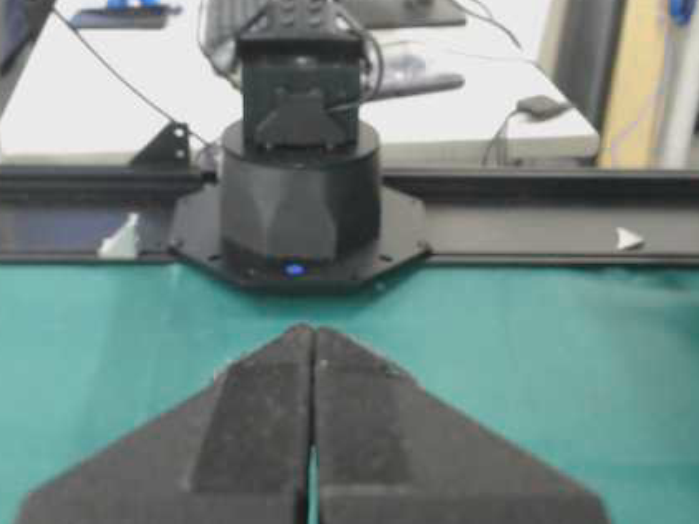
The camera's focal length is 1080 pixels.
The spot at (96,368) appears at a camera distance of 681 mm.
Along the camera's viewing axis, the spot at (514,88) is 1258 mm out.
The z-distance from the camera to the spot at (595,412) is 665 mm.
Depth-wise, of the spot at (419,98) and the spot at (615,231), the nearer is the spot at (615,231).
From the viewpoint of this photo, the spot at (130,388) is 664 mm away.
